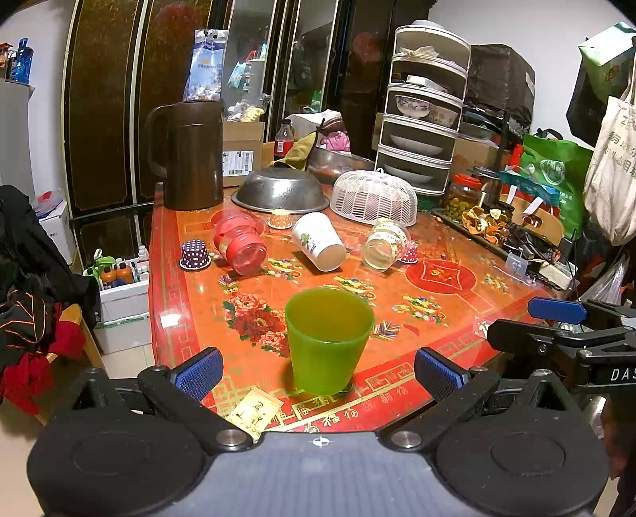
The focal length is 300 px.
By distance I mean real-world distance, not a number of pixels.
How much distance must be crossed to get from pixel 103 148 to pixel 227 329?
1.095m

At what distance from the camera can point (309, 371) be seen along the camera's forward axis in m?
0.240

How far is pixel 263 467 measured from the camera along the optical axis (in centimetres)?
5.1

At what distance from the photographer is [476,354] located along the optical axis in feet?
1.092

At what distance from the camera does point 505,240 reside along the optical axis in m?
0.612

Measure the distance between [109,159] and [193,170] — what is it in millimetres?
695

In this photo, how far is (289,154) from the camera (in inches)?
32.45

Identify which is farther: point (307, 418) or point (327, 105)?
point (327, 105)

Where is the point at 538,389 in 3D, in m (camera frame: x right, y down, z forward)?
(0.075, 0.037, 0.076)

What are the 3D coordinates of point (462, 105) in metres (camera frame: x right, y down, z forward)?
(0.410, -0.503, 0.661)

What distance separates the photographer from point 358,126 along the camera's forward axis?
1.431 metres

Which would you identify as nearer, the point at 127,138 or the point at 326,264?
the point at 326,264

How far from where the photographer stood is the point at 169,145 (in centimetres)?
54.5

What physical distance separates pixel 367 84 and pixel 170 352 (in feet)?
5.200

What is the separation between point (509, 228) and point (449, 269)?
0.272 metres

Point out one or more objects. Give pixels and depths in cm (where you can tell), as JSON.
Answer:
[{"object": "upturned metal bowl", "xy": [280, 191], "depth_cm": 65.3}, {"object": "green cup", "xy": [329, 340]}, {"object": "white paper cup", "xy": [320, 240], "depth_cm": 42.7}, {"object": "brown jug", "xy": [190, 155], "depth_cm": 56.6}, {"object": "clear jar", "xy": [385, 244]}, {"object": "red jar", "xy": [238, 242], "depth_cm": 38.7}]

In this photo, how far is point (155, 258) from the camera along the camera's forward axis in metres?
0.433

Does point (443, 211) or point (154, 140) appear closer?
point (154, 140)
